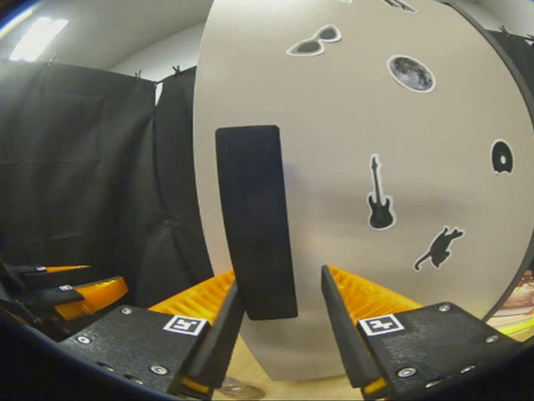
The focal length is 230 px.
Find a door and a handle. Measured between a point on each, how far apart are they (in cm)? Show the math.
Door: at (419, 201), depth ≈ 14.5 cm
Handle: at (254, 224), depth ≈ 12.5 cm
Gap in the image plane ≈ 11.7 cm
Depth gap = 14.5 - 12.5 = 2.0 cm
Straight-line distance = √(gap in the image plane² + depth gap²) = √(11.7² + 2.0²) = 11.9 cm
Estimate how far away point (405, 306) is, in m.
0.083
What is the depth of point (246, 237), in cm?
12.5
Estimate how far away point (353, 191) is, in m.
0.150
